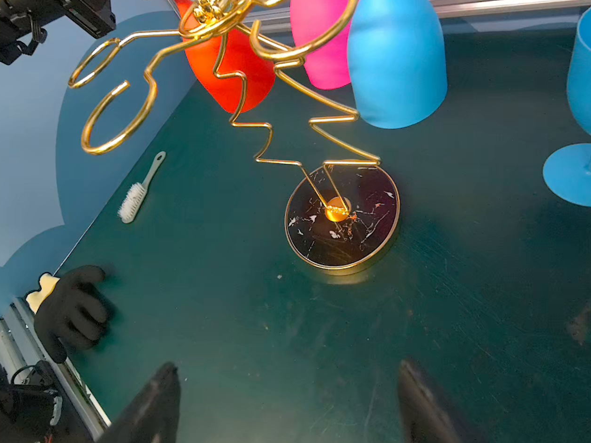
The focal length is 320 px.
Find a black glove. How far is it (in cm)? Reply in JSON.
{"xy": [73, 309], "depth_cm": 53.5}
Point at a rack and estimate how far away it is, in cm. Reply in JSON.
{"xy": [340, 230], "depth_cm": 40.4}
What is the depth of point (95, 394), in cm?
46.6
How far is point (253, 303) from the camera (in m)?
0.429
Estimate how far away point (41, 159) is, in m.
0.665
